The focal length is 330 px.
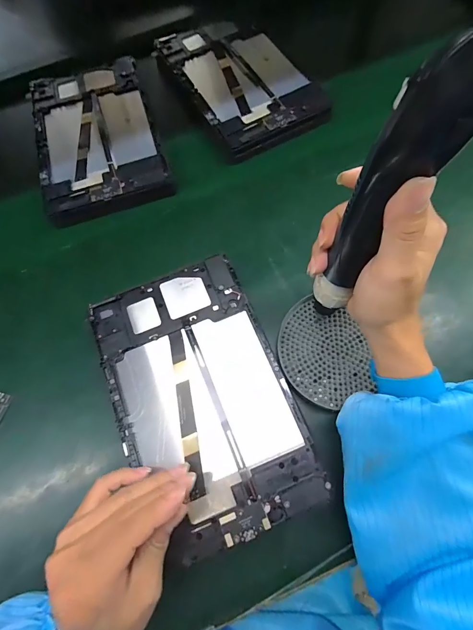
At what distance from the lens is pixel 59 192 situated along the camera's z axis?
385 mm

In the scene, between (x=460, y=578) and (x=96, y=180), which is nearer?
(x=460, y=578)

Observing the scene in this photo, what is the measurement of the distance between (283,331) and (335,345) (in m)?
0.05

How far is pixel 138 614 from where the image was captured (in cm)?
20.3

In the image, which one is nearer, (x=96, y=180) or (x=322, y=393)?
(x=322, y=393)

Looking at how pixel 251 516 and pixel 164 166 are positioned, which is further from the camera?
pixel 164 166

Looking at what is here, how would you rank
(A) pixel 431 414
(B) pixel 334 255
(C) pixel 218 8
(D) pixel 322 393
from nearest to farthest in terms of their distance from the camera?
(A) pixel 431 414, (B) pixel 334 255, (D) pixel 322 393, (C) pixel 218 8

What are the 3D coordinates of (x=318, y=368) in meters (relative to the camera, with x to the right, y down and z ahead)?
(0.079, 0.051, 0.315)

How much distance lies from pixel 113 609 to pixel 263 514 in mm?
116

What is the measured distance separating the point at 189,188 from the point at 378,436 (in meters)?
0.34

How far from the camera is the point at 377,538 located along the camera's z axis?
243mm

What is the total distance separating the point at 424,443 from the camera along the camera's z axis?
0.21 m

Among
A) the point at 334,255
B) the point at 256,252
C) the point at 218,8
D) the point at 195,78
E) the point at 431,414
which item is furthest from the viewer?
the point at 218,8

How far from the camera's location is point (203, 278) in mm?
331

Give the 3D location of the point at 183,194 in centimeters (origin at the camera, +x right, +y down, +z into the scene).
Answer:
(-6.5, -14.8, 40.3)

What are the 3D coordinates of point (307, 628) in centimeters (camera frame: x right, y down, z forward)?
(6.7, 29.8, 31.2)

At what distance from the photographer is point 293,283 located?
0.34 metres

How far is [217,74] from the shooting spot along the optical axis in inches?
17.41

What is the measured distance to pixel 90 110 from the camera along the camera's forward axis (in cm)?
43.3

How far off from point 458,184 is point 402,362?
1.076 ft

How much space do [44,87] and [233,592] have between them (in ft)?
2.10

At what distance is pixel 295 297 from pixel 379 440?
158 mm

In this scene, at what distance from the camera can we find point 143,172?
39.1 centimetres
